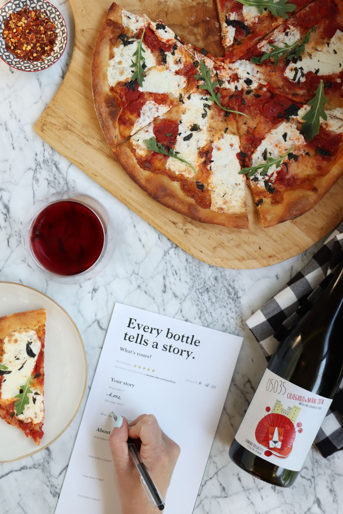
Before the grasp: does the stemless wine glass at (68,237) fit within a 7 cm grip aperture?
No.
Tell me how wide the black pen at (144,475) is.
1.1 cm.
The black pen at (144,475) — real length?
11.8 cm.
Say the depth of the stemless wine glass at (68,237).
67.3 cm.
